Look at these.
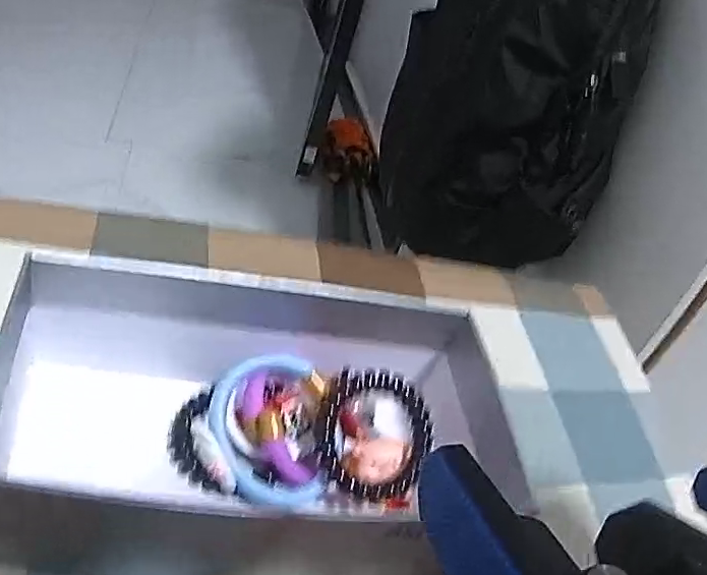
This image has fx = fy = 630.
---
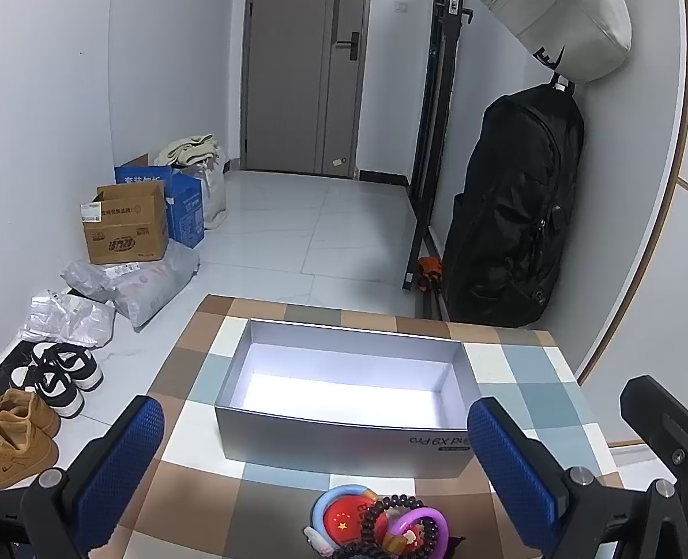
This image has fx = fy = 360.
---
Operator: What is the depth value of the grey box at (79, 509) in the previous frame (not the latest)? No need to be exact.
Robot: roughly 0.15 m
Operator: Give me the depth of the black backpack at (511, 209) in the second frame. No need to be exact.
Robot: roughly 0.49 m
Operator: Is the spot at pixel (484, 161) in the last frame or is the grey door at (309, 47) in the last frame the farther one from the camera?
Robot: the grey door at (309, 47) in the last frame
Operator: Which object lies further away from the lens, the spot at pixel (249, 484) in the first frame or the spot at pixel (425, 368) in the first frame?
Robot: the spot at pixel (425, 368) in the first frame
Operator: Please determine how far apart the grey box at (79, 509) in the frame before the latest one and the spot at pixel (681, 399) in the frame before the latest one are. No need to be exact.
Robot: roughly 0.60 m
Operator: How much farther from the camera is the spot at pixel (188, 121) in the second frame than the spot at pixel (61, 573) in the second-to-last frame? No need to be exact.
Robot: 1.46 m
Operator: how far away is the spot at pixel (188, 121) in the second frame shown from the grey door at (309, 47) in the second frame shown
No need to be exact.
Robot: roughly 1.00 m
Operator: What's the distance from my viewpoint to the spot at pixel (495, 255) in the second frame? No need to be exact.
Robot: roughly 0.54 m
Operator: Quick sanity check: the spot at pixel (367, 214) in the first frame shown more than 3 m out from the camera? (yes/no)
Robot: no
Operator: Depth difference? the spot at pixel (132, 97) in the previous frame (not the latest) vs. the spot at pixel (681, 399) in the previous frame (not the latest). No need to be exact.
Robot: roughly 0.69 m
